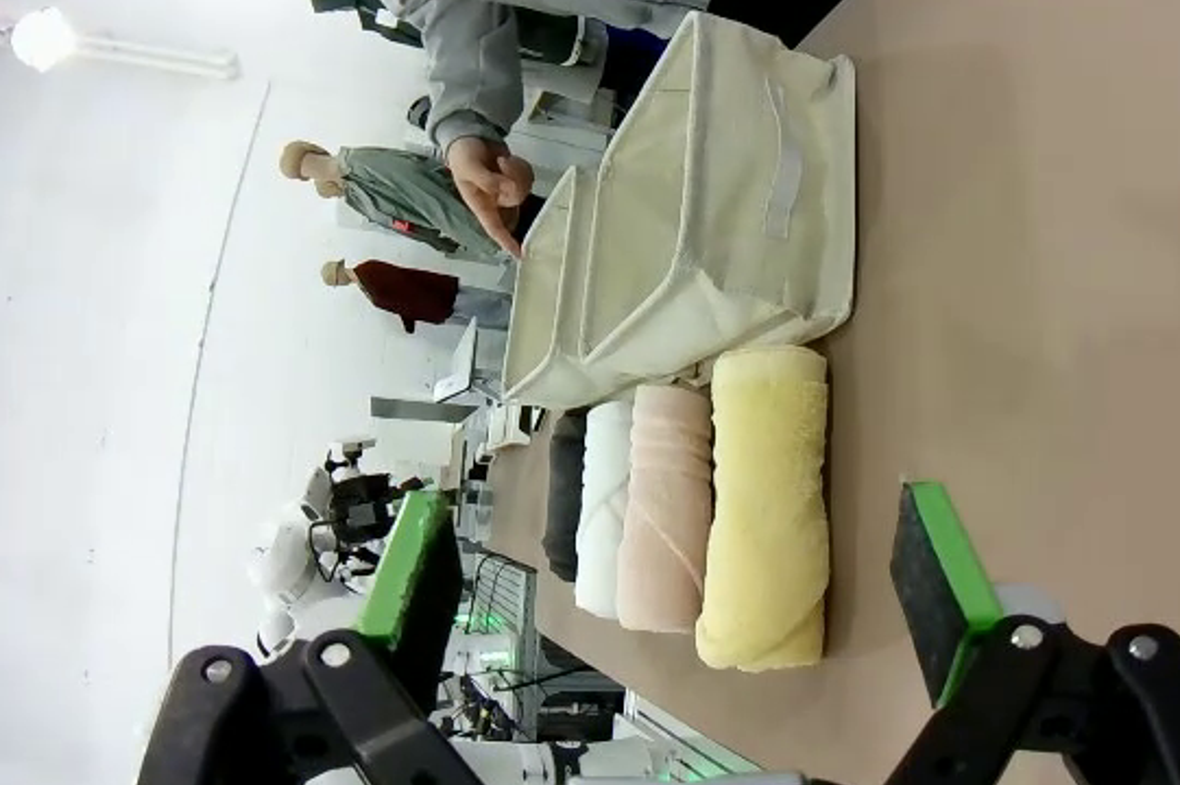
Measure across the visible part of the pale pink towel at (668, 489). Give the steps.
Physical size ≈ 20.8 cm
Edge pixels: (654, 631), (679, 388)
Size in the image = √((679 − 654)² + (631 − 388)²) = 244 px
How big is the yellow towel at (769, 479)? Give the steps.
Physical size ≈ 21.0 cm
Edge pixels: (758, 671), (778, 347)
Size in the image = √((778 − 758)² + (671 − 347)²) = 325 px
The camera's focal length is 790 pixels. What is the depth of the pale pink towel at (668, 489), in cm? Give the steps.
Distance = focal length × physical size ÷ size in the image = 790 × 20.8 ÷ 244 = 67.3 cm
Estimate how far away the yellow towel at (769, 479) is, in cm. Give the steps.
Distance = focal length × physical size ÷ size in the image = 790 × 21.0 ÷ 325 = 51.0 cm
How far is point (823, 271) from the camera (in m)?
0.53
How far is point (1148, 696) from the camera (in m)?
0.08
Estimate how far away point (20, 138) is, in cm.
401.6
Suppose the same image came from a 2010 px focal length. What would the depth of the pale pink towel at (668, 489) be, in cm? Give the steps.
Distance = focal length × physical size ÷ size in the image = 2010 × 20.8 ÷ 244 = 171.3 cm
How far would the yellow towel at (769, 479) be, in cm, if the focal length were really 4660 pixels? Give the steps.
Distance = focal length × physical size ÷ size in the image = 4660 × 21.0 ÷ 325 = 301.1 cm
